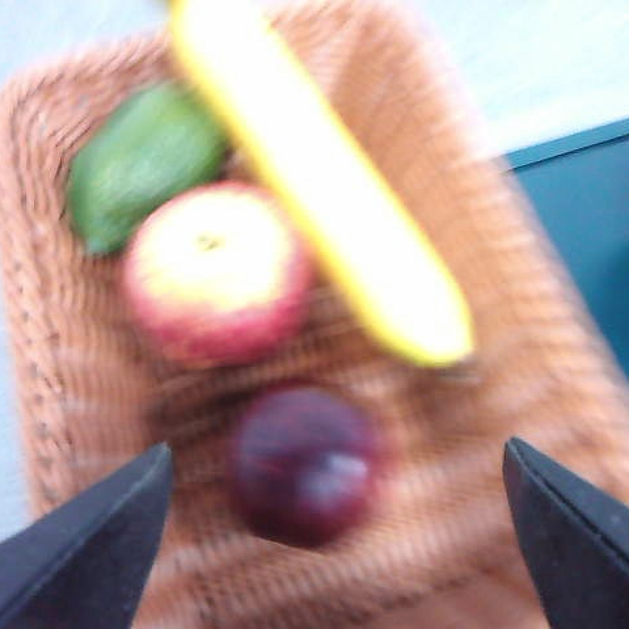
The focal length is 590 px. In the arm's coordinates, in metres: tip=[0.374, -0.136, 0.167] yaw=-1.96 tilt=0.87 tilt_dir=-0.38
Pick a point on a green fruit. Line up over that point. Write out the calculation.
Green fruit: pixel (140, 163)
Where the gripper would land: (348, 530)
Offset right in the image ≈ -0.082 m
Offset up in the image ≈ 0.139 m
Image right, in the arm's axes = (cos(yaw), sin(yaw)) = (cos(-1.96), sin(-1.96)) = (-0.379, -0.925)
Image up, in the arm's axes = (-sin(yaw), cos(yaw)) = (0.925, -0.379)
Move = offset right × image right + offset up × image up = -0.082 × (-0.379, -0.925) + 0.139 × (0.925, -0.379) = (0.160, 0.023) m
New position = tip + move = (0.374, -0.136) + (0.160, 0.023) = (0.534, -0.113) m
Distance to move = √(0.160² + 0.023²) = 0.162 m
Lined up to begin with (within 0.02 m)? 0.162 ≥ 0.02, so no
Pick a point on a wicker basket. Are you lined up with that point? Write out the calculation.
Wicker basket: pixel (55, 393)
Where the gripper would land: (348, 530)
Offset right in the image ≈ -0.100 m
Offset up in the image ≈ 0.044 m
Image right, in the arm's axes = (cos(yaw), sin(yaw)) = (cos(-1.96), sin(-1.96)) = (-0.379, -0.925)
Image up, in the arm's axes = (-sin(yaw), cos(yaw)) = (0.925, -0.379)
Move = offset right × image right + offset up × image up = -0.100 × (-0.379, -0.925) + 0.044 × (0.925, -0.379) = (0.079, 0.076) m
New position = tip + move = (0.374, -0.136) + (0.079, 0.076) = (0.453, -0.060) m
Distance to move = √(0.079² + 0.076²) = 0.110 m
Lined up (within 0.02 m)? 0.110 ≥ 0.02, so no
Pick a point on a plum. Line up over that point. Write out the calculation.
Plum: pixel (304, 465)
Where the gripper would land: (348, 530)
Offset right in the image ≈ -0.013 m
Offset up in the image ≈ 0.016 m
Image right, in the arm's axes = (cos(yaw), sin(yaw)) = (cos(-1.96), sin(-1.96)) = (-0.379, -0.925)
Image up, in the arm's axes = (-sin(yaw), cos(yaw)) = (0.925, -0.379)
Move = offset right × image right + offset up × image up = -0.013 × (-0.379, -0.925) + 0.016 × (0.925, -0.379) = (0.020, 0.006) m
New position = tip + move = (0.374, -0.136) + (0.020, 0.006) = (0.394, -0.130) m
Distance to move = √(0.020² + 0.006²) = 0.021 m
Lined up to begin with (within 0.02 m)? 0.021 ≥ 0.02, so no
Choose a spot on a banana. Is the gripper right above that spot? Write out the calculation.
Banana: pixel (317, 197)
Where the gripper would land: (348, 530)
Offset right in the image ≈ -0.011 m
Offset up in the image ≈ 0.129 m
Image right, in the arm's axes = (cos(yaw), sin(yaw)) = (cos(-1.96), sin(-1.96)) = (-0.379, -0.925)
Image up, in the arm's axes = (-sin(yaw), cos(yaw)) = (0.925, -0.379)
Move = offset right × image right + offset up × image up = -0.011 × (-0.379, -0.925) + 0.129 × (0.925, -0.379) = (0.123, -0.039) m
New position = tip + move = (0.374, -0.136) + (0.123, -0.039) = (0.497, -0.175) m
Distance to move = √(0.123² + (-0.039)²) = 0.129 m
Lined up (within 0.02 m)? 0.129 ≥ 0.02, so no
